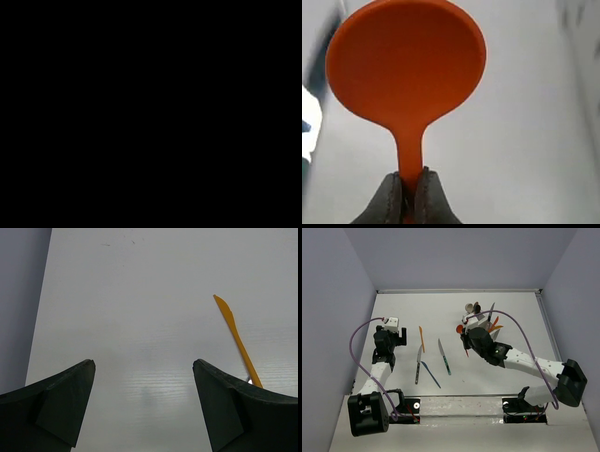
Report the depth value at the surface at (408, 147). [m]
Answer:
0.130 metres
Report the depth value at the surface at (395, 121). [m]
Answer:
0.125 metres
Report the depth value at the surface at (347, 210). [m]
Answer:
0.318 metres
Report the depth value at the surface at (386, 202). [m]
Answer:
0.113 metres
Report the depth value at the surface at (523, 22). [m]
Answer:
0.359 metres
